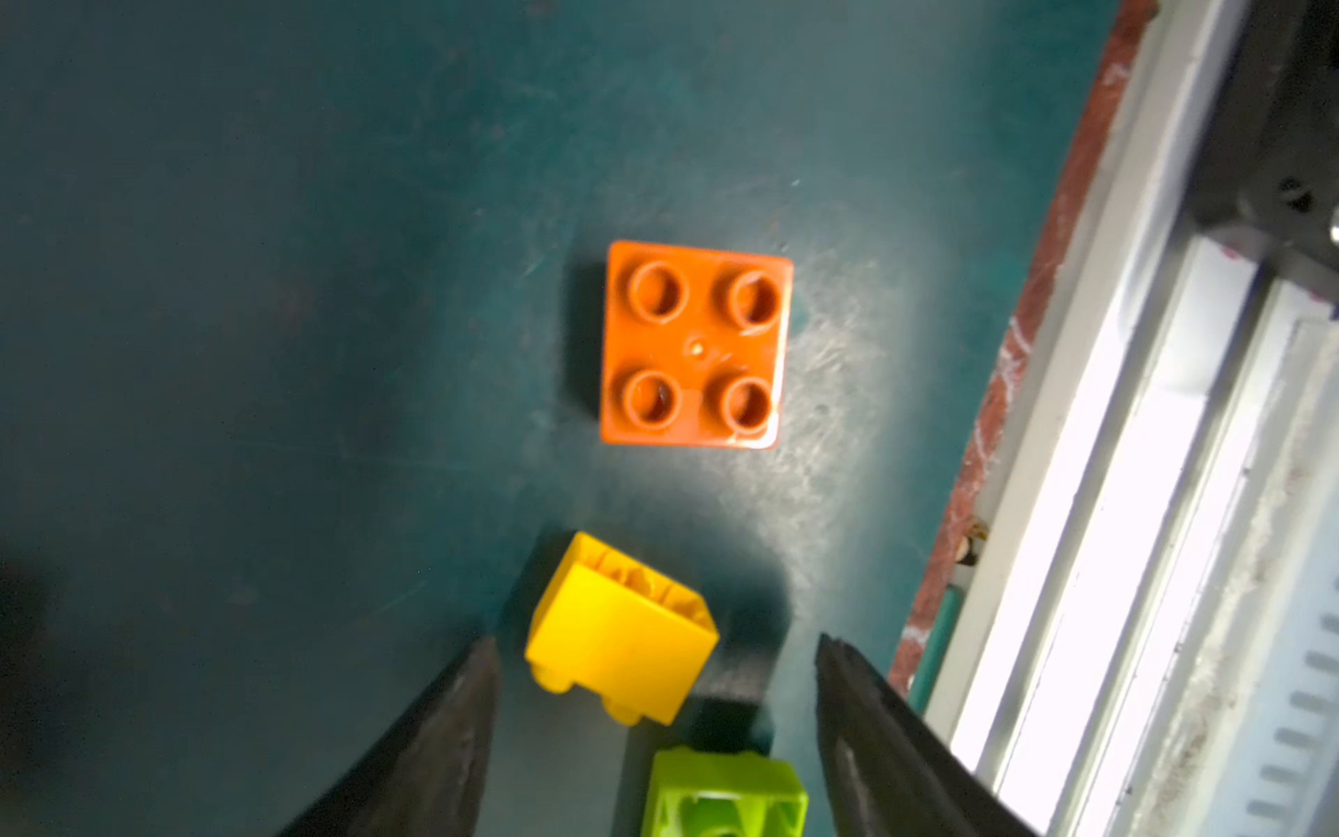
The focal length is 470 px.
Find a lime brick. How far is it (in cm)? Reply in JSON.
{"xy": [724, 794], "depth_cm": 9.7}
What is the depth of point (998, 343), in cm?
11.0
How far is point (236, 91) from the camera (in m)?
0.079
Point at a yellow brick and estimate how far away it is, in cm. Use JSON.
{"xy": [623, 623], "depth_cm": 8.7}
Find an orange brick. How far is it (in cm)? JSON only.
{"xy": [696, 344], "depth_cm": 8.0}
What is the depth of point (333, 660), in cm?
9.1
